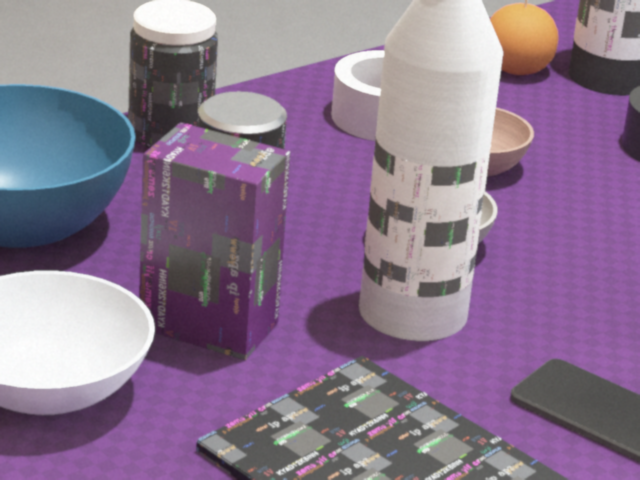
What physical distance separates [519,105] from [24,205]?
0.594 metres

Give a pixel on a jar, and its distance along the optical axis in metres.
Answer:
(170,67), 1.635 metres

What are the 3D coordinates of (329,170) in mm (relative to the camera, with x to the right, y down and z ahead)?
(9, -64, 1675)

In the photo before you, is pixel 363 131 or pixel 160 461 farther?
pixel 363 131

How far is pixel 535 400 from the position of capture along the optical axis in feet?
4.462

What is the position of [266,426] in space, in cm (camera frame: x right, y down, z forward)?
(-3.8, 13.4, 130.4)

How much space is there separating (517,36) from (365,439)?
2.199ft

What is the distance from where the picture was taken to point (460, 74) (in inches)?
52.07

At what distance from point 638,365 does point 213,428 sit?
34.8 centimetres

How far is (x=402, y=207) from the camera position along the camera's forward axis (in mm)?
1382

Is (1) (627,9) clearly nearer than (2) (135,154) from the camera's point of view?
No

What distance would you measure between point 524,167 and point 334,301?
0.317m

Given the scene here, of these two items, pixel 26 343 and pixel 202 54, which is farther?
pixel 202 54

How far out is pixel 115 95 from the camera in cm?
380.9

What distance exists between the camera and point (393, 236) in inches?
55.03

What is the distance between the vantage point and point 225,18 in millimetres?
4205

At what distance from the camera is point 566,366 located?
140.3cm

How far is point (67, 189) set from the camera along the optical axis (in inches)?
56.77
